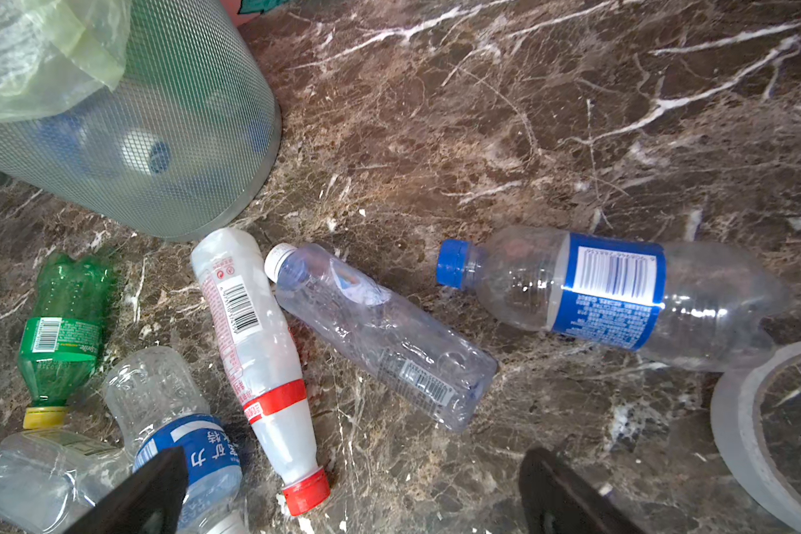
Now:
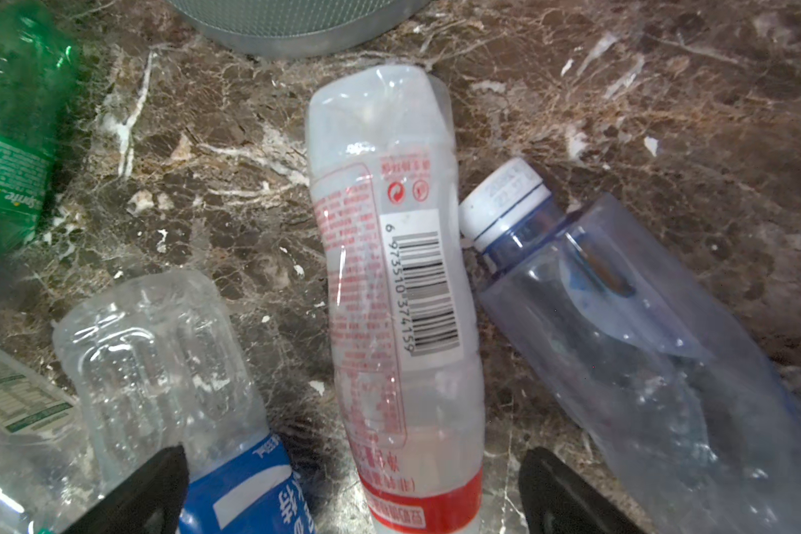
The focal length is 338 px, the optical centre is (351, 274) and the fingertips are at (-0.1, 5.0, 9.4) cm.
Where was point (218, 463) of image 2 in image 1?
[174, 419]
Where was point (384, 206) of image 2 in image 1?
[217, 281]
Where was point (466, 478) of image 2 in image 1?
[280, 383]
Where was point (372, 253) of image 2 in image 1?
[218, 301]
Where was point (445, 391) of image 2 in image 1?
[253, 343]
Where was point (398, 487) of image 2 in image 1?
[247, 396]
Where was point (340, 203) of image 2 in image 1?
[205, 287]
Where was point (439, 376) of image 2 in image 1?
[249, 338]
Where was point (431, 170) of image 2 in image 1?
[233, 261]
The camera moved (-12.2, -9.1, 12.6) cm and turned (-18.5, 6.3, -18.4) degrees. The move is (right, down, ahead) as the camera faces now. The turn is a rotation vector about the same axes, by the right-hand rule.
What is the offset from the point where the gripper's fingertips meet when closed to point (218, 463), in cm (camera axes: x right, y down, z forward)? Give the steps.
In image 1: (174, 419)
Lens distortion: small
Corrected for the turn = (174, 419) rotated by (18.5, -6.3, 18.4) degrees = (115, 241)
Parallax in y = 241 - 463 = -222 px
Pixels from centre = 241 - 274 = -33 px
Depth = (focal length * move down - pixels from centre * move ahead) / parallax = (338 * (-9.1) - (-33) * 12.6) / (-222) = (-3075.8 - (-415.8)) / (-222) = -2660 / (-222) = 12.0 cm
Right of the camera: about -4.7 cm
Down from the camera: about 6.3 cm
Offset = (right, down, depth) - fingertips = (-4.7, 6.3, 12.0) - (-0.1, 5.0, 9.4) = (-4.6, 1.3, 2.6) cm
Is that point where the fingertips would close? no
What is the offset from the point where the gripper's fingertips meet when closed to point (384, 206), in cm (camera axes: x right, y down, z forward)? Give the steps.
In image 1: (217, 281)
Lens distortion: small
Corrected for the turn = (217, 281) rotated by (18.5, -6.3, 18.4) degrees = (185, 112)
Parallax in x = 185 - 384 = -199 px
Pixels from centre = 185 - 351 = -166 px
Depth = (focal length * move right - pixels from centre * move ahead) / parallax = (338 * (-12.2) - (-166) * 12.6) / (-199) = (-4123.6 - (-2091.6)) / (-199) = -2032 / (-199) = 10.2 cm
Right of the camera: about 1.0 cm
Down from the camera: about -1.9 cm
Offset = (right, down, depth) - fingertips = (1.0, -1.9, 10.2) - (-0.1, 5.0, 9.4) = (1.1, -6.9, 0.8) cm
Is that point where the fingertips would close? no
